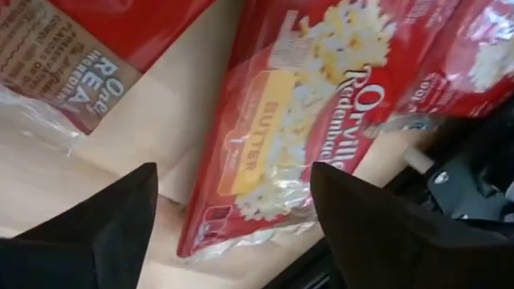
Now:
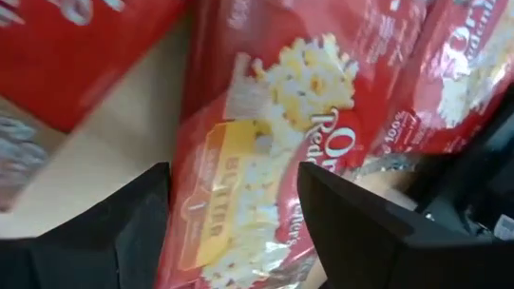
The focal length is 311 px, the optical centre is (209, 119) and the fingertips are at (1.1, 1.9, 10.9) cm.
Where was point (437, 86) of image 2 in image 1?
[472, 50]
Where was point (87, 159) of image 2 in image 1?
[149, 96]
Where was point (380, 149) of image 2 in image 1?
[406, 108]
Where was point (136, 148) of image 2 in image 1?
[185, 91]
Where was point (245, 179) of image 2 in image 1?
[280, 122]
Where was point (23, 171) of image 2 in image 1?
[105, 101]
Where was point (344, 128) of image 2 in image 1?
[374, 85]
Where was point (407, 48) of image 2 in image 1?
[447, 10]
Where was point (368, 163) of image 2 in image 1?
[392, 119]
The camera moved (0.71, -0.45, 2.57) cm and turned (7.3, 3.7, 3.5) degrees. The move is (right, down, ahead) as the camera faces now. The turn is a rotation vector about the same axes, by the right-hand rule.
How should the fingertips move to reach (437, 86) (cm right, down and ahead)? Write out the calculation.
Same point in image 1: (472, 50)
Lens distortion: small
With the camera's turn undone = (472, 50) rotated by (-7.3, -3.7, -3.5) degrees = (431, 79)
Shift in y = 79 - 86 = -7 px, too small to triangulate
Depth: about 15.2 cm
Right of the camera: about 11.3 cm
Down from the camera: about -1.6 cm
From the fingertips = (right, down, depth) - fingertips = (11.3, -1.6, 15.2) - (1.1, 1.9, 10.9) = (10.2, -3.5, 4.3) cm
Would the fingertips close on that exact spot? no
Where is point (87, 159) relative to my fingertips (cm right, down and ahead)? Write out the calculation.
Same point in image 1: (149, 96)
Lens distortion: small
With the camera's turn undone = (149, 96) rotated by (-7.3, -3.7, -3.5) degrees = (128, 140)
Shift in x = 128 - 87 = 41 px
Pixels from centre = 128 - 209 = -81 px
Depth = (focal length * move right - pixels from centre * move ahead) / shift = (311 * 0.71 - (-81) * 2.57) / 41 = (220.81 - (-208.17)) / 41 = 428.98 / 41 = 10.5 cm
Right of the camera = (x - centre x) * depth / focal length = (87 - 209) * 10.5 / 311 = -4.1 cm
Down from the camera = (y - centre y) * depth / focal length = (159 - 119) * 10.5 / 311 = 1.4 cm
From the fingertips = (right, down, depth) - fingertips = (-4.1, 1.4, 10.5) - (1.1, 1.9, 10.9) = (-5.2, -0.5, -0.4) cm
Would the fingertips close on that exact spot? no
